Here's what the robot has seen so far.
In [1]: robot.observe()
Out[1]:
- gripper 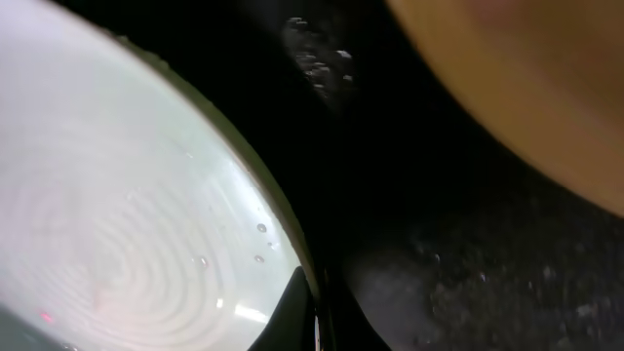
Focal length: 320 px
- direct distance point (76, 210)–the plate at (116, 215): 16 mm
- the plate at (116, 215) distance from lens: 109 mm
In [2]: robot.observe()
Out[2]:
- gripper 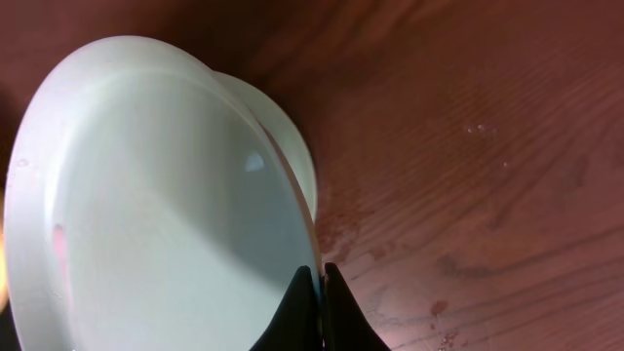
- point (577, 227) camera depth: 257 mm
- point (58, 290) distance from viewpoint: 150 mm
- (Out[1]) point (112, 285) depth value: 125 mm
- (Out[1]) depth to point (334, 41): 74 mm
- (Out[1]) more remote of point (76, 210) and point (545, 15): point (76, 210)
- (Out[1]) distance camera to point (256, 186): 95 mm
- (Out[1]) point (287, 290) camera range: 76 mm
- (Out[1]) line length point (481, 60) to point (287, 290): 67 mm
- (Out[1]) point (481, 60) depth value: 66 mm
